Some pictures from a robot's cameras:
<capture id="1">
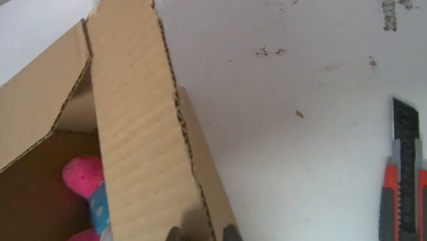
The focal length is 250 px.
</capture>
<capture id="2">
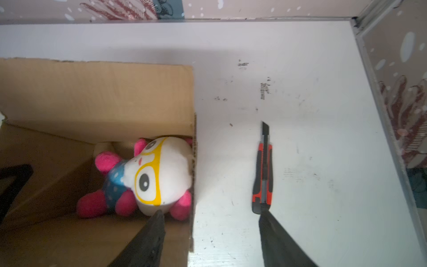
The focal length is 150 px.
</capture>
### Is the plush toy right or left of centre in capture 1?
left

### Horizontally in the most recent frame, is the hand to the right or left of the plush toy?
right

